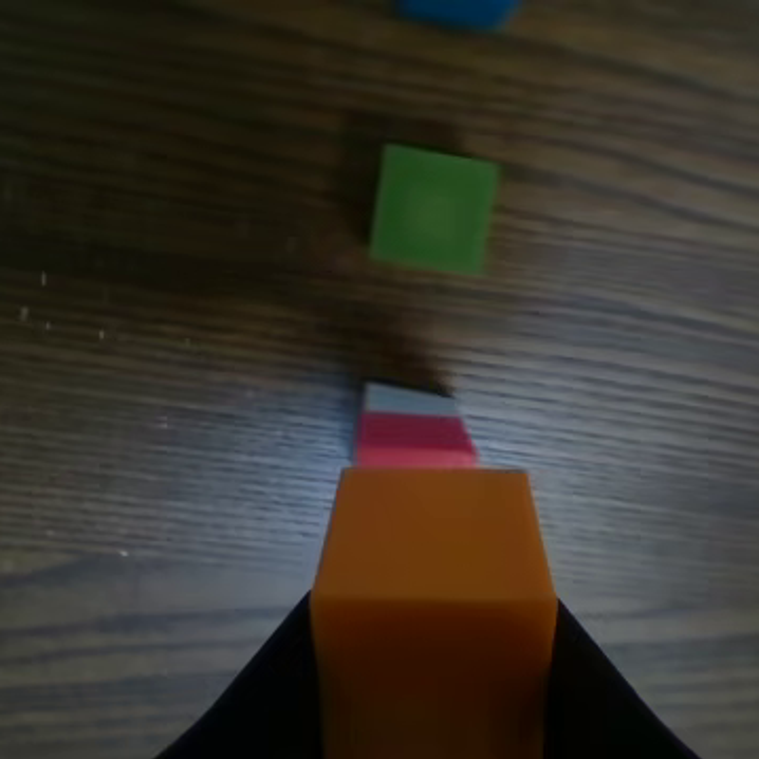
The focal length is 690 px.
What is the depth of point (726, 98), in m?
0.18
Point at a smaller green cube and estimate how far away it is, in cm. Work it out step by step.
Location: (434, 191)
Edge pixels: (377, 201), (490, 220)
Size in pixels = √((490 - 377)² + (220 - 201)²) = 115 px
Actual size ≈ 2.6 cm
Distance = focal length × actual size / size in pixels = 690 × 2.6 / 115 = 15.6 cm
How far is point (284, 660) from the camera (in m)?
0.08
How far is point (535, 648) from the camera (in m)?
0.08
